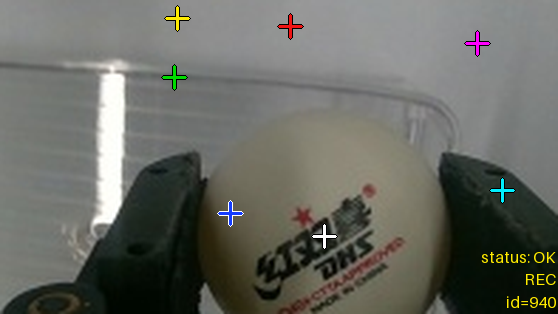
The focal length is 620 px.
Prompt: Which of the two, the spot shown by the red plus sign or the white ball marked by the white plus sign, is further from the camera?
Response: The spot shown by the red plus sign

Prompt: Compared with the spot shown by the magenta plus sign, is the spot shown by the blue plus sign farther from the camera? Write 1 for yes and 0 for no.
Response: 0

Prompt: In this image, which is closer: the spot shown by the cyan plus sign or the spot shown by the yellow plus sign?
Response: The spot shown by the cyan plus sign

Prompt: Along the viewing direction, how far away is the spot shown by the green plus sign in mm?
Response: 238 millimeters

